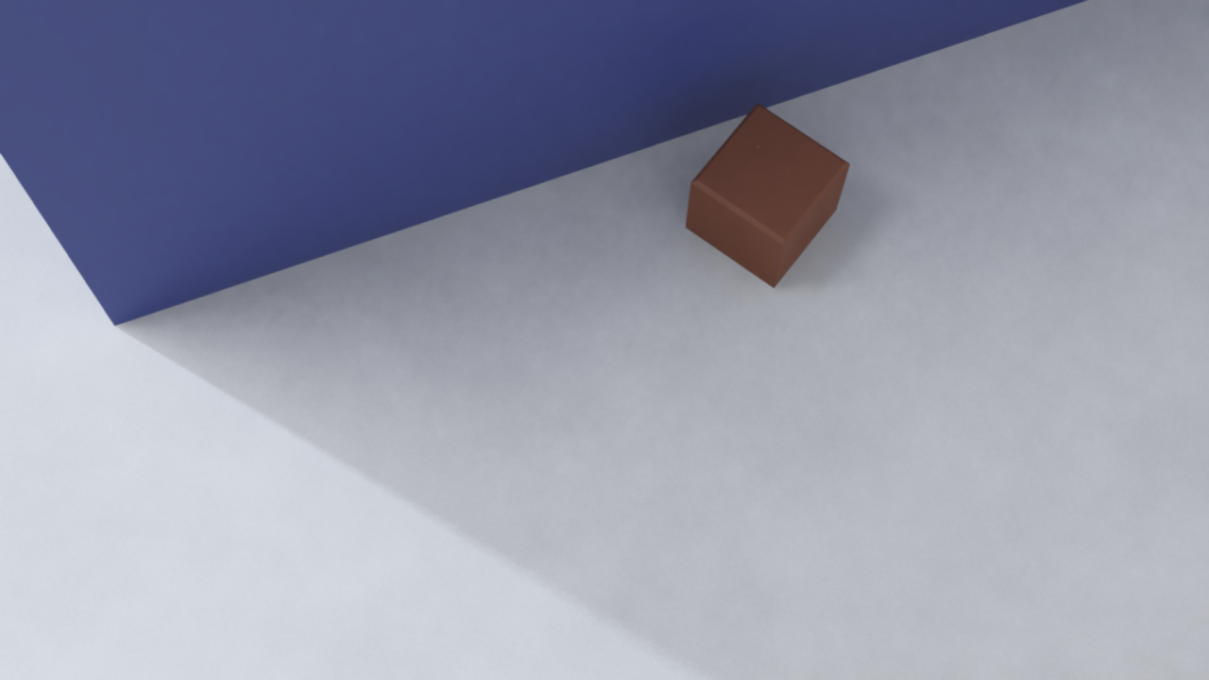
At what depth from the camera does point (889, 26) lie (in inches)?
20.97

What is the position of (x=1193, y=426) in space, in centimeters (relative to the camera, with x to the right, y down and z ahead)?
(17.0, 2.5, 51.5)

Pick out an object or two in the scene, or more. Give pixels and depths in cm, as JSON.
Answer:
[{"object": "cube", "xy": [765, 195], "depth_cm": 50.4}]

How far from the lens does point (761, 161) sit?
508mm

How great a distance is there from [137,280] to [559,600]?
0.490 feet

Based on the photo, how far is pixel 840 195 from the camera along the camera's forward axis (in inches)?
20.80

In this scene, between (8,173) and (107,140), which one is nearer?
(107,140)

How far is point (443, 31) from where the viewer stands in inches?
17.50

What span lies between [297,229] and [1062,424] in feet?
0.75

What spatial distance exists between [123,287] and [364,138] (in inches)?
3.38

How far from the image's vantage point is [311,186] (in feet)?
1.61

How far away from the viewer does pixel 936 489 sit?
507mm

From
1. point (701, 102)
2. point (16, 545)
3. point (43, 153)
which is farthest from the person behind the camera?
point (701, 102)

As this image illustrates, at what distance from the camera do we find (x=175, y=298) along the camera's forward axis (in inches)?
20.54

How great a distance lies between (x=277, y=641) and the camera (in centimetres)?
48.9

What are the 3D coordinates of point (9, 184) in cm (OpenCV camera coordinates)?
(-18.0, -4.7, 54.0)

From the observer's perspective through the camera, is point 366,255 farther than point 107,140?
Yes

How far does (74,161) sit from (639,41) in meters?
0.15
